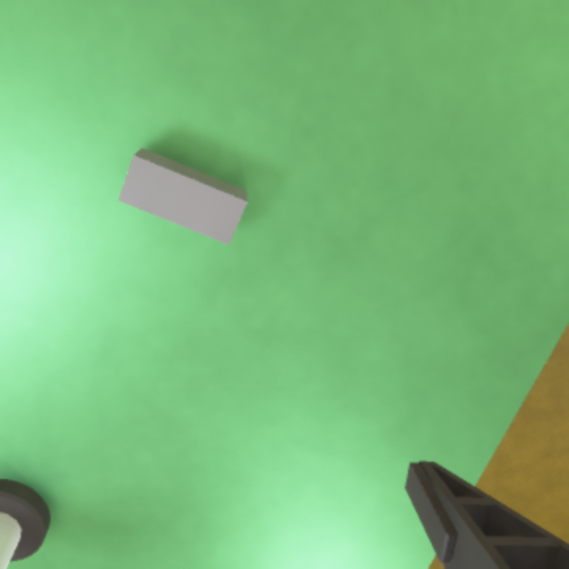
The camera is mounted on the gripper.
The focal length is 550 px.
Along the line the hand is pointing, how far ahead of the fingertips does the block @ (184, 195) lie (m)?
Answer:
roughly 0.283 m
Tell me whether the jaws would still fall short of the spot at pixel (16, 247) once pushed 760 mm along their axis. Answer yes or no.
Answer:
no
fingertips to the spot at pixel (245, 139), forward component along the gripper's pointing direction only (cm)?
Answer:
roughly 31.9 cm
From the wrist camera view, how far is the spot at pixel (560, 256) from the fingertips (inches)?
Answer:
roughly 16.7 in
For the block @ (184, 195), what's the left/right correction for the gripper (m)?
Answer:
left by 0.015 m
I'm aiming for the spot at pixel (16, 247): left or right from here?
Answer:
left
